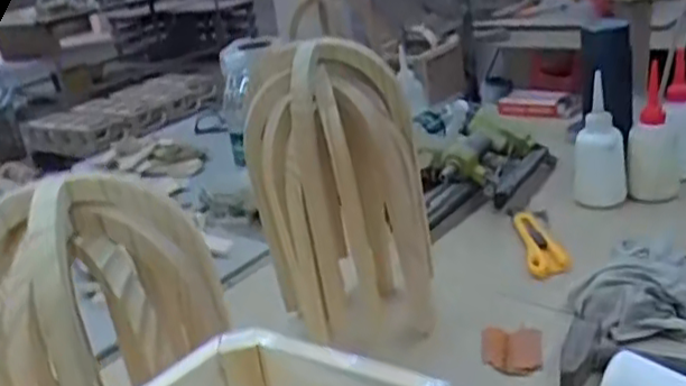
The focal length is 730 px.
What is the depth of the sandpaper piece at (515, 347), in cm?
68.2
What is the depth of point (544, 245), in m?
0.843
